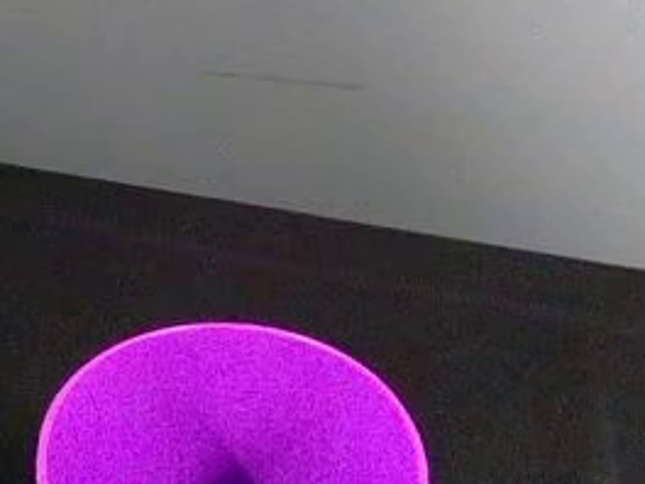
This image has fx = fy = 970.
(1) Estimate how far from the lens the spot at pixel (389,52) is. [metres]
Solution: 0.695 m
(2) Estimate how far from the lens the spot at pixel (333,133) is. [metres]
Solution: 0.735 m
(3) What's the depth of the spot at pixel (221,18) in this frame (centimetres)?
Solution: 71.0 cm
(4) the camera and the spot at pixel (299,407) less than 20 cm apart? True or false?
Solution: true
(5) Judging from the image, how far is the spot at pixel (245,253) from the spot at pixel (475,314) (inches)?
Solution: 3.6 in
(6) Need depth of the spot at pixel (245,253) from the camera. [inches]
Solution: 15.5 in
